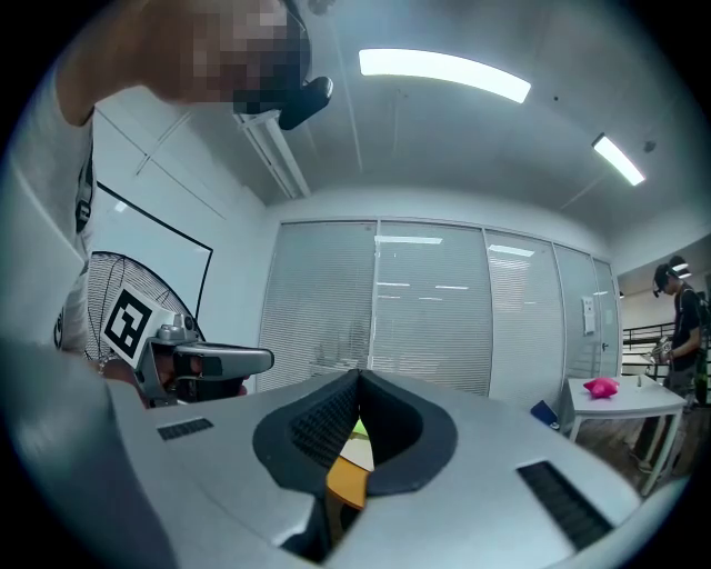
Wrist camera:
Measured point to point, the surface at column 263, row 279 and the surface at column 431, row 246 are 1.88 metres apart.
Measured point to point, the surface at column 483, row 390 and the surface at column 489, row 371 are 0.19 metres apart.
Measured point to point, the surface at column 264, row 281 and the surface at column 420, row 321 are 1.70 metres apart.
